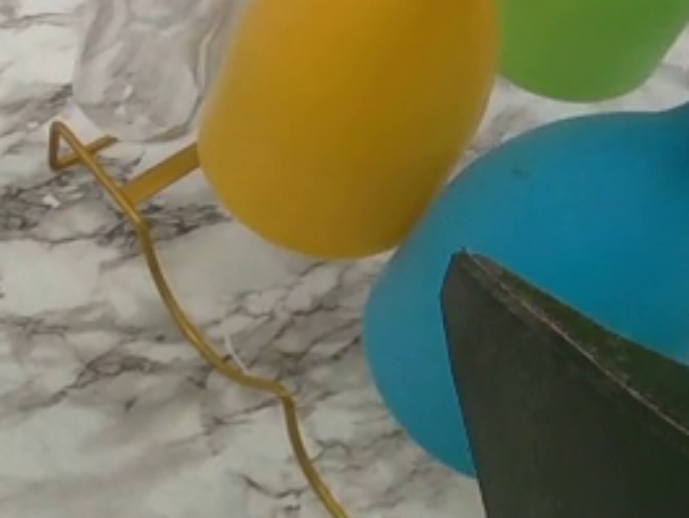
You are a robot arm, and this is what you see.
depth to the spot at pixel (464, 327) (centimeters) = 14.7
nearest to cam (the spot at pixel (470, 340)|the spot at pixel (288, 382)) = spot at pixel (470, 340)
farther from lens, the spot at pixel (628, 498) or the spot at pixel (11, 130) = spot at pixel (11, 130)
